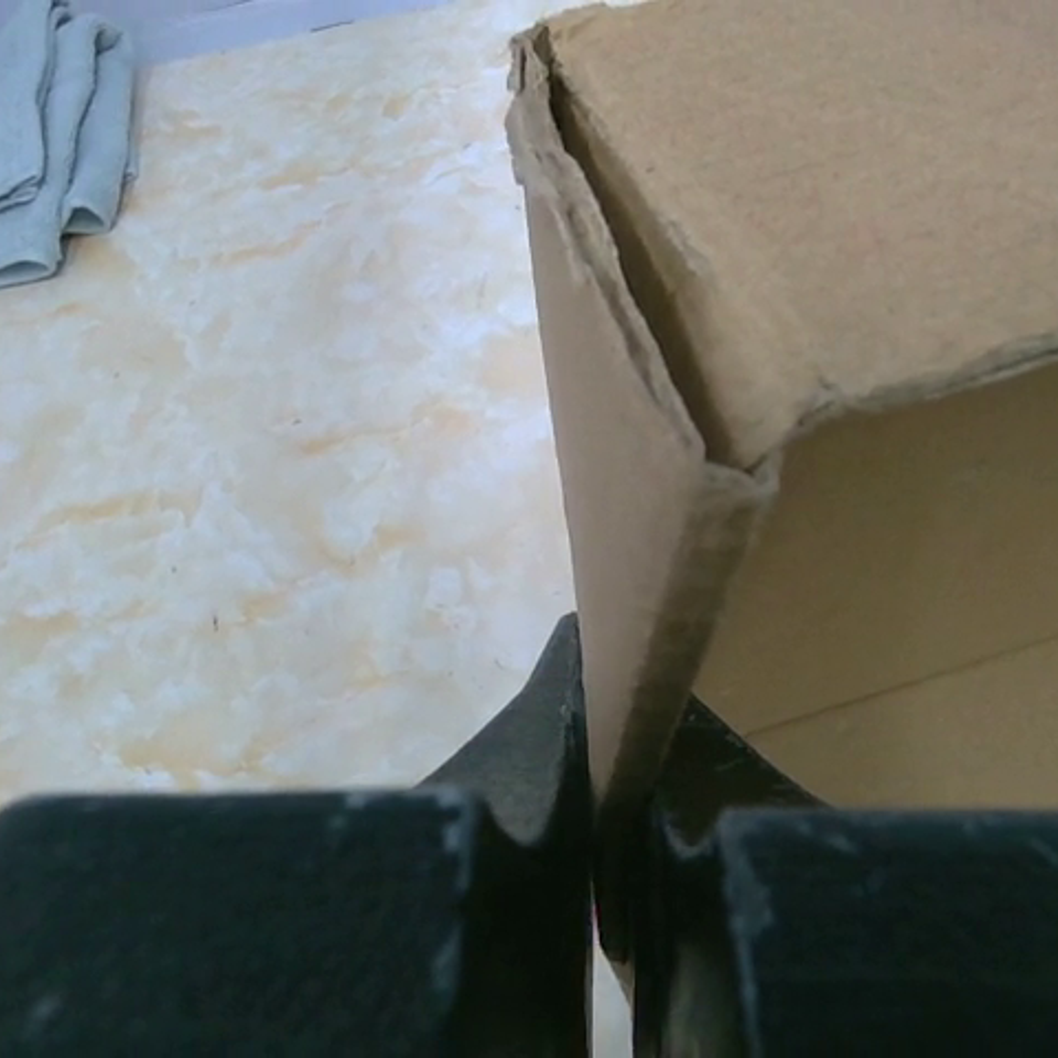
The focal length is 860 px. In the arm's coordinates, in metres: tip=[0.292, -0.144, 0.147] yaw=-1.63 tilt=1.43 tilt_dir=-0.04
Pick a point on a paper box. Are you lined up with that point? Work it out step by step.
Paper box: pixel (926, 292)
Going straight down, the gripper lands at: (693, 821)
Offset right in the image ≈ 0.036 m
Offset up in the image ≈ -0.017 m, ignoring height (the point only appears above the landing spot because of the viewpoint)
Image right, in the arm's axes = (cos(yaw), sin(yaw)) = (cos(-1.63), sin(-1.63)) = (-0.059, -0.998)
Image up, in the arm's axes = (-sin(yaw), cos(yaw)) = (0.998, -0.059)
Move = offset right × image right + offset up × image up = 0.036 × (-0.059, -0.998) + (-0.017) × (0.998, -0.059) = (-0.019, -0.035) m
Goal = tip + move = (0.292, -0.144) + (-0.019, -0.035) = (0.273, -0.179) m
Distance to move = √((-0.019)² + (-0.035)²) = 0.040 m
Lined up (within 0.02 m)? 0.040 ≥ 0.02, so no
